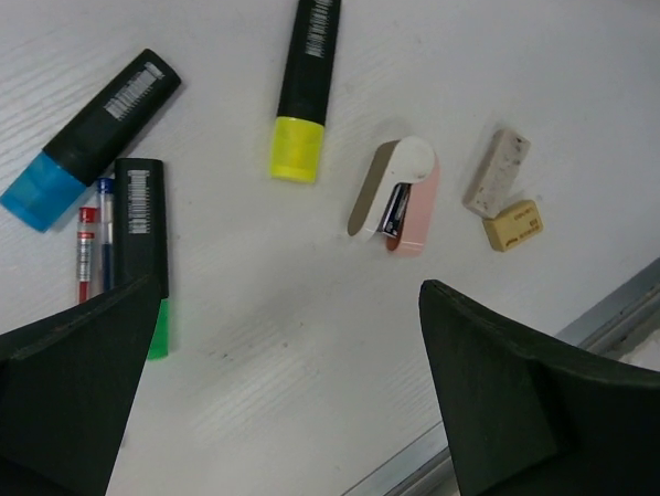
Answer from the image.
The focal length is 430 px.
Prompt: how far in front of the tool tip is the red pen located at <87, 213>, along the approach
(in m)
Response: about 0.066 meters

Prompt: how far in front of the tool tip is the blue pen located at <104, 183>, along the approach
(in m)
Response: about 0.077 meters

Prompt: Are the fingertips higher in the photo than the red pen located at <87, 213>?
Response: no

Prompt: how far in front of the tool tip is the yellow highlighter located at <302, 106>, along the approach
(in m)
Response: about 0.117 meters

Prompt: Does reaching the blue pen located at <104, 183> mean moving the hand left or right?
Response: left

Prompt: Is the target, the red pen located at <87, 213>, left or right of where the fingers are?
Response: left

